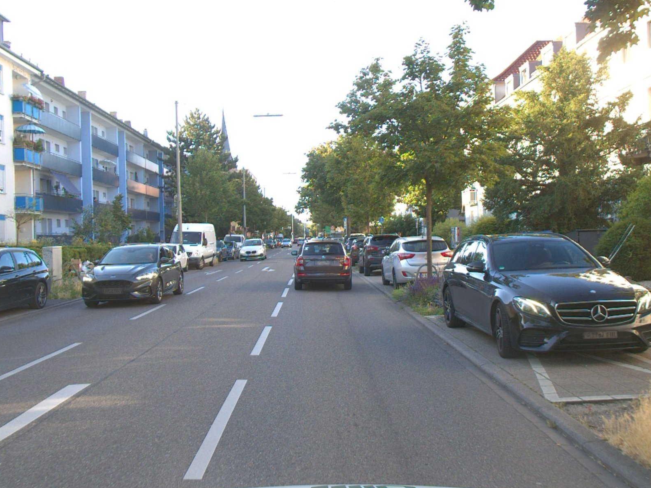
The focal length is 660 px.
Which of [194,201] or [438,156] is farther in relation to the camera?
[194,201]

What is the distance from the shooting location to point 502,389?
22.0ft

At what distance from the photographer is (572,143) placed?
77.9 ft

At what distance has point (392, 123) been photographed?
17.1 metres

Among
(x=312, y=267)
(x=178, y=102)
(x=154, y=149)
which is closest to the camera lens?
(x=312, y=267)

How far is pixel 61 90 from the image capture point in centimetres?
4832

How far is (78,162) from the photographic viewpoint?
5327cm

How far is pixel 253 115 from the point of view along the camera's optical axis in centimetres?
3616

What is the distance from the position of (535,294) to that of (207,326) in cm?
603

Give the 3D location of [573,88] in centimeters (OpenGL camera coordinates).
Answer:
(954, 570, -2536)

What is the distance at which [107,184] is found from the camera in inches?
2382

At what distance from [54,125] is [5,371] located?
43592 millimetres

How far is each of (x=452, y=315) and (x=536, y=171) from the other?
49.5 feet

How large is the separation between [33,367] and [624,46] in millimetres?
7547

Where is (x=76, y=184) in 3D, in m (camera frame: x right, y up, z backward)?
(-20.05, 4.57, -53.27)

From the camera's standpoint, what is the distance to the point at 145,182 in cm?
7751

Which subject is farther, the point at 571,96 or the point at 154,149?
the point at 154,149

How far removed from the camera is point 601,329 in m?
7.42

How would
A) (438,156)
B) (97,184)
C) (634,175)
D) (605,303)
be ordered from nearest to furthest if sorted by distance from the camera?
(605,303), (438,156), (634,175), (97,184)

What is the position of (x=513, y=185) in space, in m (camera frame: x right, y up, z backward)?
(7.09, 2.08, -24.80)

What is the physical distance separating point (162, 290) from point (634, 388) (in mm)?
12446

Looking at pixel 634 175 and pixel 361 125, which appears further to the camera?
pixel 634 175

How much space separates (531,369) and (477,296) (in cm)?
218
